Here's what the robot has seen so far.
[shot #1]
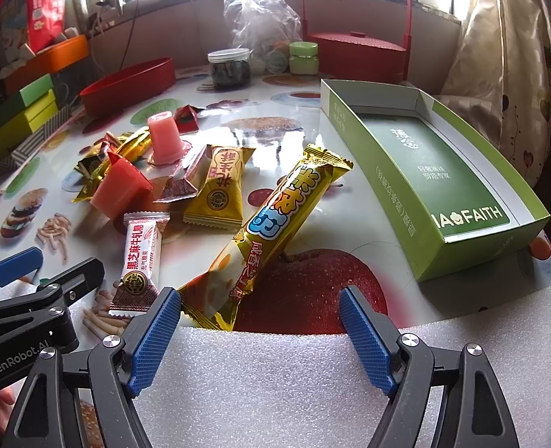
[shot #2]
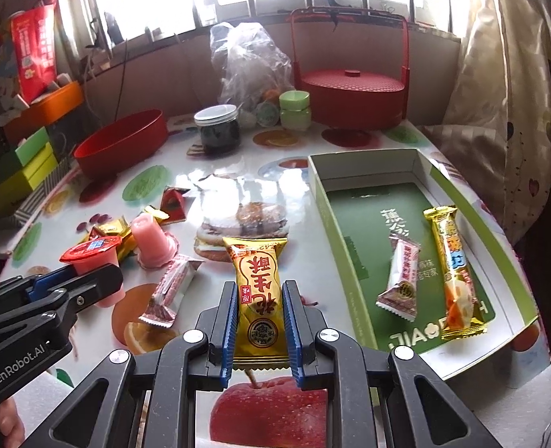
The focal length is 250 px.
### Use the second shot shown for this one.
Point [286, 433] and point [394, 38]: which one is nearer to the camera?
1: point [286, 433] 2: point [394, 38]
1

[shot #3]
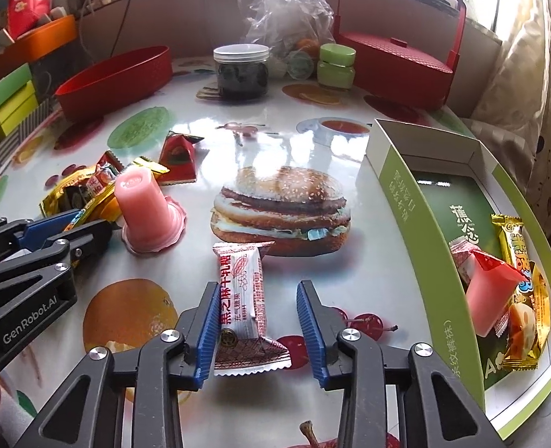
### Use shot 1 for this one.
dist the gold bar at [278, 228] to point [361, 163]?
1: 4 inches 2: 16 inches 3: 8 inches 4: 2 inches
1

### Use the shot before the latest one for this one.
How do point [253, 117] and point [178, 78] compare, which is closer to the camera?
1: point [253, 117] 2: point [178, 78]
1

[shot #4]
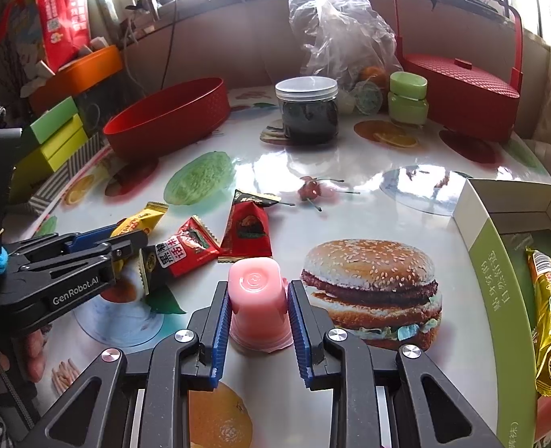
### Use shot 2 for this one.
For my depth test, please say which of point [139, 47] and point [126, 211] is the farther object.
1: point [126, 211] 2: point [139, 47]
2

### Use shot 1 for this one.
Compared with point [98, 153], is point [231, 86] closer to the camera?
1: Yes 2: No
2

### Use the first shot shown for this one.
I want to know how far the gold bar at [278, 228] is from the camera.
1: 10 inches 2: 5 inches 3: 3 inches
2

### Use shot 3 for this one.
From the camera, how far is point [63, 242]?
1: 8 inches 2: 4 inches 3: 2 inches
2

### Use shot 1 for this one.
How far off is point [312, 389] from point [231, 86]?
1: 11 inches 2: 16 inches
2

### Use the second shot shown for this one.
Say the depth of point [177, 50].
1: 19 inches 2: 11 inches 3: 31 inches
1

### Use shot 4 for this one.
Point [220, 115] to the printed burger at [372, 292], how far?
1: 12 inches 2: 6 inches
1

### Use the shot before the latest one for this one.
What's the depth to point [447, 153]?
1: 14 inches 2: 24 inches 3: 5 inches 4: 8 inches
4

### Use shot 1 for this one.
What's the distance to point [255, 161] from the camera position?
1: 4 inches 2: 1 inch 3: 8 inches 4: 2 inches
3

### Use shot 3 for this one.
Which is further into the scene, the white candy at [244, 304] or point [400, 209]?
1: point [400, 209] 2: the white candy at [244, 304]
1

